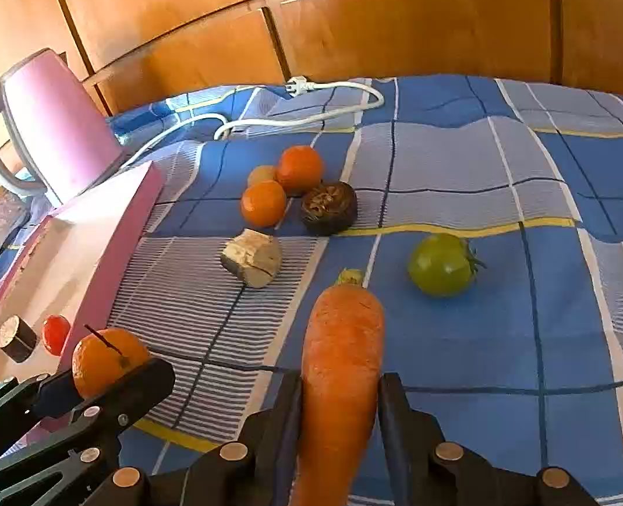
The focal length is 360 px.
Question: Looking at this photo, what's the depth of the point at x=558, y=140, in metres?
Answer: 0.258 metres.

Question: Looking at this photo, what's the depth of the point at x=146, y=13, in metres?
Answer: 0.437 metres.

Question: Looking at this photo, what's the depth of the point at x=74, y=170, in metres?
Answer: 0.415 metres.

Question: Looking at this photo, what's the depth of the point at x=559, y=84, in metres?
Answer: 0.370 metres.

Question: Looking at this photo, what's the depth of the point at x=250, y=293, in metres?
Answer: 0.215 metres.

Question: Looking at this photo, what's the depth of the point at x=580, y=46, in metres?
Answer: 0.318 metres.

